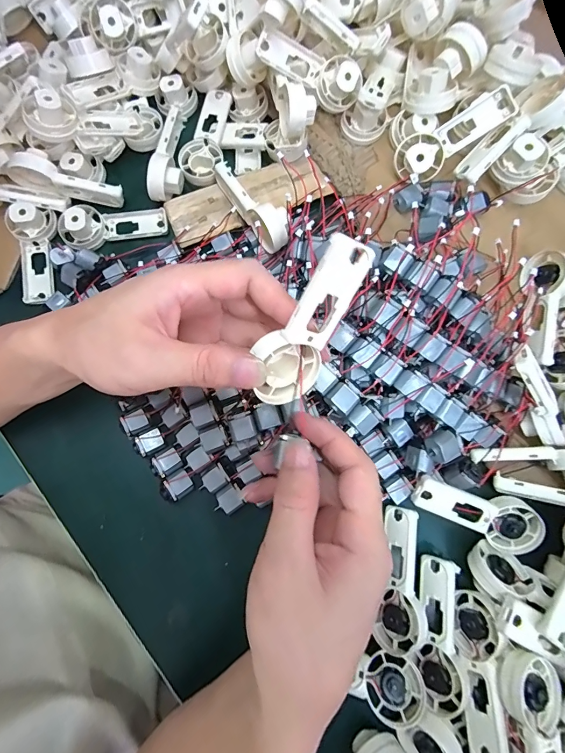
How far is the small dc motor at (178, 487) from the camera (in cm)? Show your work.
Endpoints: (163, 495), (191, 477)
Real span ≈ 2.5 cm
Apparent span = sqrt((191 - 163)^2 + (495 - 477)^2) = 33 px
Focal length ≈ 380 px
Distance from the camera = focal length * real span / apparent span = 380 * 2.5 / 33 = 28.8 cm
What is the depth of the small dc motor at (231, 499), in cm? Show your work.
Endpoints: (218, 507), (241, 491)
Real span ≈ 2.2 cm
Apparent span = sqrt((241 - 218)^2 + (507 - 491)^2) = 28 px
Distance from the camera = focal length * real span / apparent span = 380 * 2.2 / 28 = 29.9 cm
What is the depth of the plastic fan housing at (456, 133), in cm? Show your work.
Endpoints: (396, 173), (509, 88)
Real span ≈ 11.7 cm
Apparent span = sqrt((509 - 396)^2 + (173 - 88)^2) = 141 px
Distance from the camera = focal length * real span / apparent span = 380 * 11.7 / 141 = 31.5 cm
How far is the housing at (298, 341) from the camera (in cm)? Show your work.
Endpoints: (348, 236), (265, 402)
Real span ≈ 9.7 cm
Apparent span = sqrt((348 - 265)^2 + (402 - 236)^2) = 186 px
Distance from the camera = focal length * real span / apparent span = 380 * 9.7 / 186 = 19.8 cm
